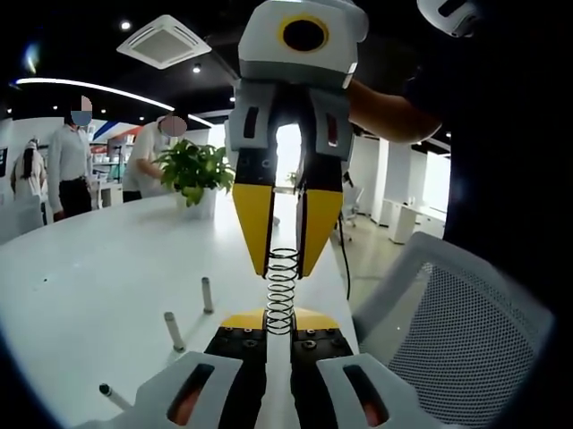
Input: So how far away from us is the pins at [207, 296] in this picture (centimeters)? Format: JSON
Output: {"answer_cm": 23.5}
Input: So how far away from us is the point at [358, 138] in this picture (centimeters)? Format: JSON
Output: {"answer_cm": 465.2}
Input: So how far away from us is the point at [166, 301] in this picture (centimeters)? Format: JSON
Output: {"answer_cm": 24.1}
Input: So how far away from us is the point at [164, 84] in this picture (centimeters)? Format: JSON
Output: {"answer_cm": 264.3}
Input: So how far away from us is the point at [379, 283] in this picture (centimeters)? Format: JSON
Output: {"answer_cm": 24.7}
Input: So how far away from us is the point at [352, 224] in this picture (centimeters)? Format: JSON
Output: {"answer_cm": 414.4}
